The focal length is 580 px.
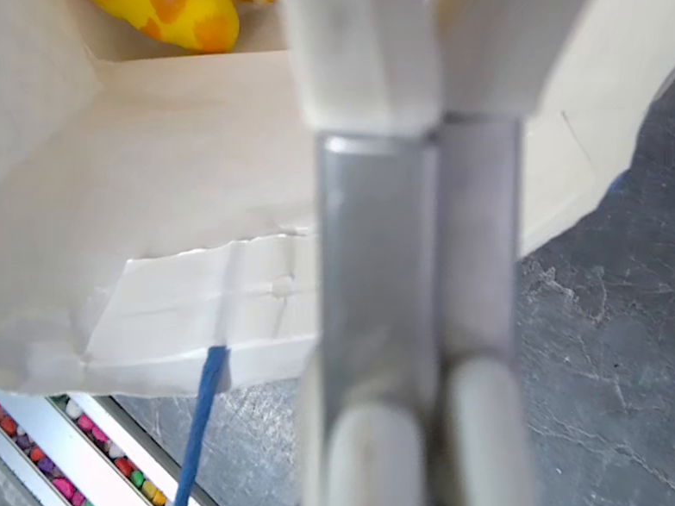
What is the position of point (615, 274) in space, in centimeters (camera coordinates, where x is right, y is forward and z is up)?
(15.0, 30.4, -1.0)

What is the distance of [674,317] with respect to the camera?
0.295 m

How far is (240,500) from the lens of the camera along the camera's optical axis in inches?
13.85

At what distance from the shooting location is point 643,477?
0.296 metres

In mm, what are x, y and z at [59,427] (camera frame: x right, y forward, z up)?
(-159, 388, -91)

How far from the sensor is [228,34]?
297mm

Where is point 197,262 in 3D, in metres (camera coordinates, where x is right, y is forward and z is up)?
(-0.045, 0.205, -0.001)

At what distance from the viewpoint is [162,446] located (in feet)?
1.206

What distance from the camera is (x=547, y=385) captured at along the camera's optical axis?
1.019 ft

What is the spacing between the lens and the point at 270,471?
34.8 centimetres

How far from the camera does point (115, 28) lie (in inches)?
12.24

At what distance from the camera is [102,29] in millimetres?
304
